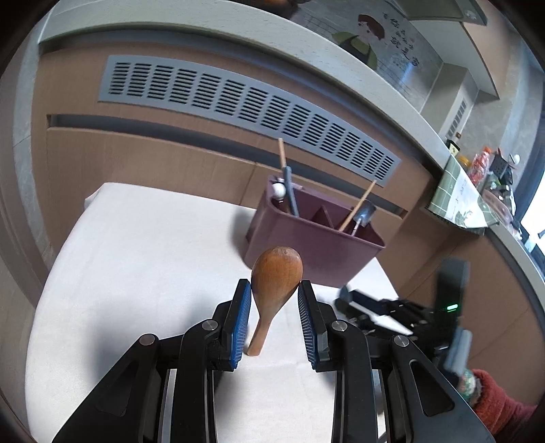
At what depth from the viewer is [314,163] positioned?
364 millimetres

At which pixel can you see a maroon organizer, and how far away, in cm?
(316, 248), 26.3 cm

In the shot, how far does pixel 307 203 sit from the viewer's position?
1.014 feet

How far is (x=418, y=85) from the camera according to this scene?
2.399 ft

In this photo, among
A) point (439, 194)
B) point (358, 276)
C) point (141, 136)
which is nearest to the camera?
point (141, 136)

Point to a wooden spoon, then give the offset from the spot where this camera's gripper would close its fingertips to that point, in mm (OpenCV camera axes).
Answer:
(275, 290), offset (1, 0, -14)

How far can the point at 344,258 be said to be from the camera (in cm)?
28.0

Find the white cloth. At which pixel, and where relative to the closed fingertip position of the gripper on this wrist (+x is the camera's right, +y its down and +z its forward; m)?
(143, 258), offset (-0.161, 0.001, 0.091)

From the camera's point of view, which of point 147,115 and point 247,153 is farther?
point 247,153

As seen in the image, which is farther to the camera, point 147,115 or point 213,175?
point 213,175

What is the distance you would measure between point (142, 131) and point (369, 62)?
3.220ft

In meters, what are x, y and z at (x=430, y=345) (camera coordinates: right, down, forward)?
(0.125, 0.092, 0.112)

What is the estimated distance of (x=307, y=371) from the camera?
7.79 inches

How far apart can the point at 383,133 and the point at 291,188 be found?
245mm

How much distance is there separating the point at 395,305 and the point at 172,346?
242 millimetres

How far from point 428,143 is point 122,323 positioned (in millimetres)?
600

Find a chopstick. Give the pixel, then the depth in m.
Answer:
[282, 153], 0.276 m

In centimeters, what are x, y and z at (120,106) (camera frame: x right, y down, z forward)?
(-23.8, -19.2, 21.8)

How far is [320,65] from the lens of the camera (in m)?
0.23

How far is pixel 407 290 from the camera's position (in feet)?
2.66

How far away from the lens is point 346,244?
10.30 inches
